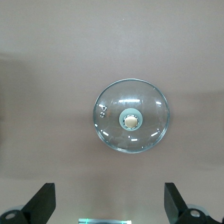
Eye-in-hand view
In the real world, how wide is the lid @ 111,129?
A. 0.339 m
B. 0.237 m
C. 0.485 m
B. 0.237 m
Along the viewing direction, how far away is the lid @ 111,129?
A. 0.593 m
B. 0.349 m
A. 0.593 m
